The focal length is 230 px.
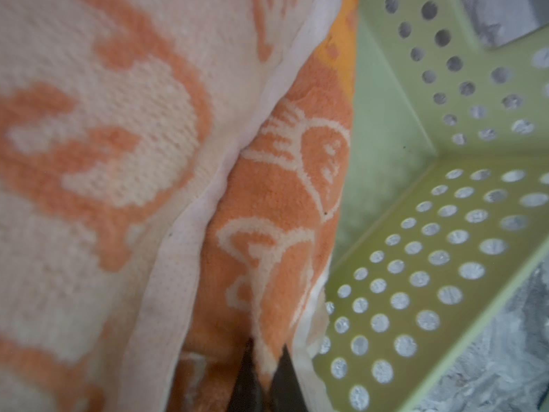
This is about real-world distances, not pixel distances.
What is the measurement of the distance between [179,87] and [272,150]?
42 millimetres

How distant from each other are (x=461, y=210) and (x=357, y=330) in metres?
0.086

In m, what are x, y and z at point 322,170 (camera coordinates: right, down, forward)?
(0.019, -0.013, 0.096)

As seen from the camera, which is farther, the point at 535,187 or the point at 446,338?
the point at 535,187

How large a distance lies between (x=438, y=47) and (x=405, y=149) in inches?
2.21

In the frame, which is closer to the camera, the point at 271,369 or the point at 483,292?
the point at 271,369

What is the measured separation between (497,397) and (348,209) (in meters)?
0.260

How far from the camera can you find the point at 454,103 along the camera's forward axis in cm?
14.7

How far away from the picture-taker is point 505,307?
0.739 ft

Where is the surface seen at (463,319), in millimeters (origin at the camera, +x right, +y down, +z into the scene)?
(79, 45, 99)

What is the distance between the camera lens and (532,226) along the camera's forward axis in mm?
108

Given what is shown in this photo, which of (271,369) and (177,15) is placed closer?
(177,15)

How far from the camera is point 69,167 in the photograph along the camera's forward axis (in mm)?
47

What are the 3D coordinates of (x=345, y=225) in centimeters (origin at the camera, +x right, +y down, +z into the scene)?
(4.8, 1.3, 16.3)

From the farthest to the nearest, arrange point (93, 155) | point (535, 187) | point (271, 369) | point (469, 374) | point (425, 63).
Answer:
point (469, 374), point (425, 63), point (535, 187), point (271, 369), point (93, 155)

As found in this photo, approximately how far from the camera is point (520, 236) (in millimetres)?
108

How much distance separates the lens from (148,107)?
0.172 feet

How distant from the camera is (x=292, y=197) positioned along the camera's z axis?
0.285 feet

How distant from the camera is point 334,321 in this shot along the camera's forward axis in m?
0.134

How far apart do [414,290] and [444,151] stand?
9.9cm

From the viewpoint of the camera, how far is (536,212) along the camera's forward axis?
4.36 inches

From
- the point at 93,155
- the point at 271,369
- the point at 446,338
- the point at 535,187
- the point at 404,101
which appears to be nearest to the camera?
the point at 93,155
